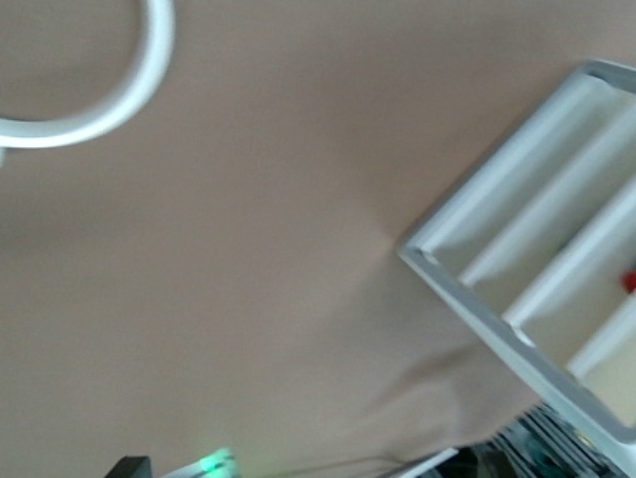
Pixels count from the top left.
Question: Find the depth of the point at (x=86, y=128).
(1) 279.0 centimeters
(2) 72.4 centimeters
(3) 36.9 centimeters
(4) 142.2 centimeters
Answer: 3

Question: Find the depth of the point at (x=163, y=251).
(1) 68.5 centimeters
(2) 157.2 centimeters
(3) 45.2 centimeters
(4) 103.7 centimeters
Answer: 3

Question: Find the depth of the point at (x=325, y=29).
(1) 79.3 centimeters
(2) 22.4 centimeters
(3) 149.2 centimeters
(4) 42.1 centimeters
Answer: 4

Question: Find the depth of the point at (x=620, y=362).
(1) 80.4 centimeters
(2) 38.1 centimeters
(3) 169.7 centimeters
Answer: 2

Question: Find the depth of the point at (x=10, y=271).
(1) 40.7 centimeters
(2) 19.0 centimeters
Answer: 1

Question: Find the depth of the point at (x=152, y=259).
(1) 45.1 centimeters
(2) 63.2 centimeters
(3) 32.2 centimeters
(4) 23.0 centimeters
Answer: 1

